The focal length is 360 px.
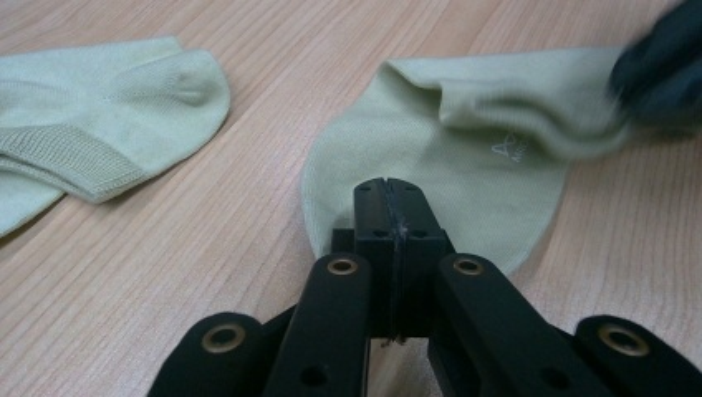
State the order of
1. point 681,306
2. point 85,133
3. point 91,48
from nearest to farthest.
point 681,306, point 85,133, point 91,48

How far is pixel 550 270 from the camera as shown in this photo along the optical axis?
10.5 cm

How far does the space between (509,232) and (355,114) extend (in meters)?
0.06

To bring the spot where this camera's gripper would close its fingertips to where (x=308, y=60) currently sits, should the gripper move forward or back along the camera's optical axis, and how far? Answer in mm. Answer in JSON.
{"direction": "forward", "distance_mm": 45}

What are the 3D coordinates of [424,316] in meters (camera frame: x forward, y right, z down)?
(0.077, 0.016, 0.025)

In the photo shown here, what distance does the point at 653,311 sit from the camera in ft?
0.32

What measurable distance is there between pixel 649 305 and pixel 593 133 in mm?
56

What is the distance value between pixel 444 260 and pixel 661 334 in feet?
0.23

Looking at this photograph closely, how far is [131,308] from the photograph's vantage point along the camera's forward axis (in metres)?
0.11

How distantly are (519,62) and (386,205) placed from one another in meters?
0.08

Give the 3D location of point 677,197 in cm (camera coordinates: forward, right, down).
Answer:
(11.4, 10.5, 0.0)

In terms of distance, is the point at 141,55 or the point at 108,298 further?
the point at 141,55

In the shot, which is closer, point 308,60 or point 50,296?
point 50,296

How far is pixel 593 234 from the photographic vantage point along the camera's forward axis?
110 millimetres

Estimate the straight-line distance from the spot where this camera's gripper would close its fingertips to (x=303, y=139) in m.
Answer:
0.05

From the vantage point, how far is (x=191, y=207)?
0.405 ft

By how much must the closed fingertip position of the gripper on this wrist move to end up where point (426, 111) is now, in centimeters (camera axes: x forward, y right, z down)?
(1.1, 1.6, -3.8)

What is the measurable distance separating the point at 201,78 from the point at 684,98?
0.14 metres

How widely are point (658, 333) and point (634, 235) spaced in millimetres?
29

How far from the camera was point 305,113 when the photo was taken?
143 mm

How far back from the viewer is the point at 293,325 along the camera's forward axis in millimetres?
56

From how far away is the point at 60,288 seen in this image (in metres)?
0.11

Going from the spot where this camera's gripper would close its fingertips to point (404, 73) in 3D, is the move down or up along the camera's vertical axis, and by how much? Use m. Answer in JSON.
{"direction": "up", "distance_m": 0.051}

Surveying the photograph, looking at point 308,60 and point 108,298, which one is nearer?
point 108,298

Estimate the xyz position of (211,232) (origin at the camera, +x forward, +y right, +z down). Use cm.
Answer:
(11.8, -4.6, 1.1)

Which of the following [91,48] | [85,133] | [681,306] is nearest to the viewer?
[681,306]

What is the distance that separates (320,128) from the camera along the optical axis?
138mm
